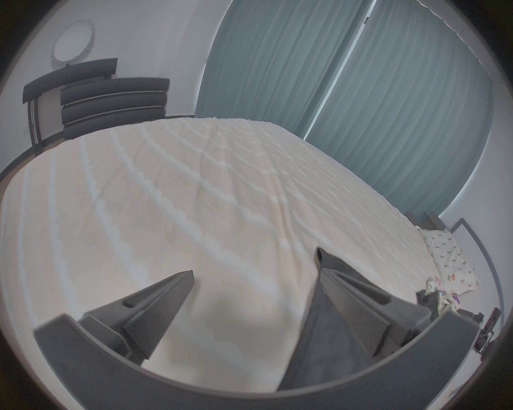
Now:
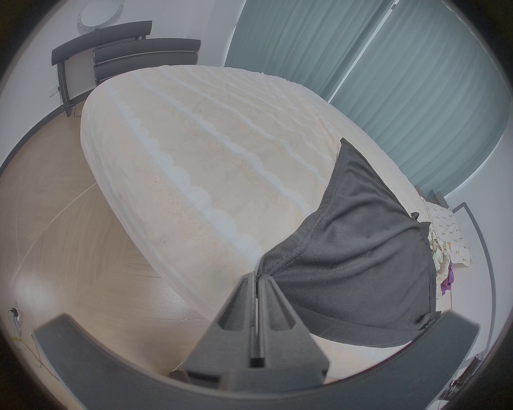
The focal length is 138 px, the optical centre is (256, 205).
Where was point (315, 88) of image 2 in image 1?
[289, 123]
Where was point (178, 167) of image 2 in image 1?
out of view
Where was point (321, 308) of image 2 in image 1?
out of view
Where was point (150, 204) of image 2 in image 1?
out of view
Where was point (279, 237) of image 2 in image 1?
out of view
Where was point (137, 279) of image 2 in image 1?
out of view
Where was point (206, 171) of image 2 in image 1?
out of view
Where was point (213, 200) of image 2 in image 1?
out of view
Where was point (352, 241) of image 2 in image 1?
out of view
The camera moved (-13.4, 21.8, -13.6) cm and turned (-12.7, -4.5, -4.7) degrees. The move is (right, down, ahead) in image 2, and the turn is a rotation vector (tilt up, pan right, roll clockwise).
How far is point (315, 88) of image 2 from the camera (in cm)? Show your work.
Match in image 1: (289, 123)
Lens distortion: too large to triangulate
Depth by eye ≈ 114.7 cm
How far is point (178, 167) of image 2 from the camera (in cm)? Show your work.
Match in image 1: out of view, so can't triangulate
Depth by eye ≈ 12.0 cm
